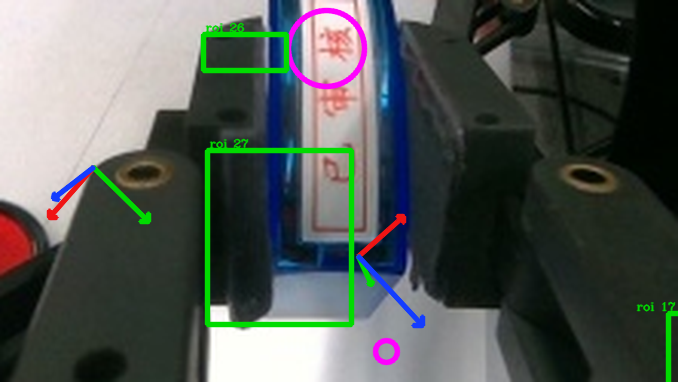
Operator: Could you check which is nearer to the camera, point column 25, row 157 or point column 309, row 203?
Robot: Point column 309, row 203.
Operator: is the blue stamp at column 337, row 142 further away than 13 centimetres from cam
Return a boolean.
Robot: False
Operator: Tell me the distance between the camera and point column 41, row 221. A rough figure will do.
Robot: Approximately 28 centimetres.
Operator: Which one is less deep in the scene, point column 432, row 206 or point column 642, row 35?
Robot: Point column 432, row 206.
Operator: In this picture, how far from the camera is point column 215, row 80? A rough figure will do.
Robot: Approximately 9 centimetres.
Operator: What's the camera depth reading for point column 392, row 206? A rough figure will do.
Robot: Approximately 9 centimetres.
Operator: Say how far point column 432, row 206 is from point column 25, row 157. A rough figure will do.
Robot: Approximately 26 centimetres.
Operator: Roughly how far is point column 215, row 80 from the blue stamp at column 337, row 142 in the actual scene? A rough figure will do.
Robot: Approximately 2 centimetres.
